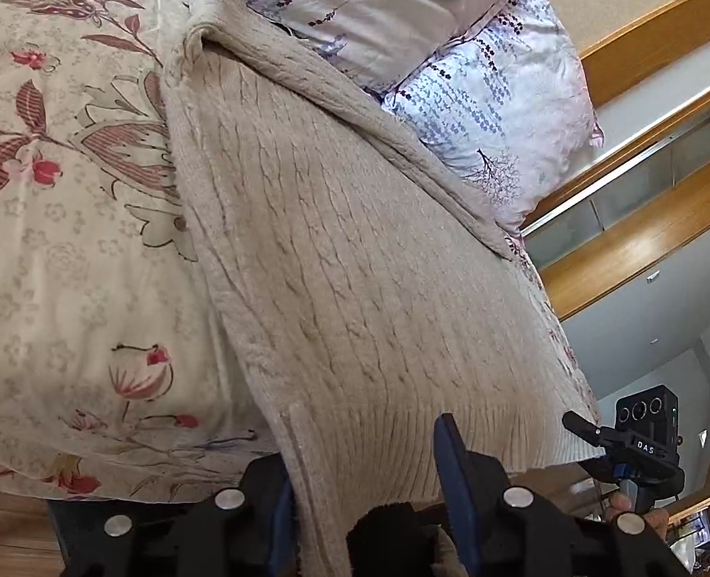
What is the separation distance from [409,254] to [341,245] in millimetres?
69

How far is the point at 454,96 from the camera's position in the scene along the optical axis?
50.6 cm

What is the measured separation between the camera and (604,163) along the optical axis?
0.868 metres

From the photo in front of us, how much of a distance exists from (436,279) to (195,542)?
0.218 metres

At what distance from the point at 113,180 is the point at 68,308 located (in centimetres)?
5.4

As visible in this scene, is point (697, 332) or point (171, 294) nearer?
point (171, 294)

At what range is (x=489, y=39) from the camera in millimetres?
477

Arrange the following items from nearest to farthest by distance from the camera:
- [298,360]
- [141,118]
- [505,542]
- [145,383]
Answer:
1. [505,542]
2. [145,383]
3. [298,360]
4. [141,118]

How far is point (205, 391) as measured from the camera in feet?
0.323

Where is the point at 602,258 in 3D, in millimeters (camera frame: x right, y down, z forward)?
(1224, -183, 1640)

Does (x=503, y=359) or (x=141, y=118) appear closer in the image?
(x=141, y=118)

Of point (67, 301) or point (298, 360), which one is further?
point (298, 360)

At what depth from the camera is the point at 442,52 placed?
498 mm

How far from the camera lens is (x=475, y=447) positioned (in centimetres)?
18.4

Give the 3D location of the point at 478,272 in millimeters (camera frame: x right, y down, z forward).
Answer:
(116, -16, 352)

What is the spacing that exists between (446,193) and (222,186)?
1.057 ft

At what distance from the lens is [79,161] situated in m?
0.102

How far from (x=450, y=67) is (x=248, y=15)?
314mm

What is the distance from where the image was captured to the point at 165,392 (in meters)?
0.090

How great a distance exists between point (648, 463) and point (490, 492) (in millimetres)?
336

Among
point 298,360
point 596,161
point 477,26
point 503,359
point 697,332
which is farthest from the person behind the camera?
point 697,332

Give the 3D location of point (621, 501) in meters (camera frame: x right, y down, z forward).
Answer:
(0.275, 0.212, 0.281)

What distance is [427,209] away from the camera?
34.6cm
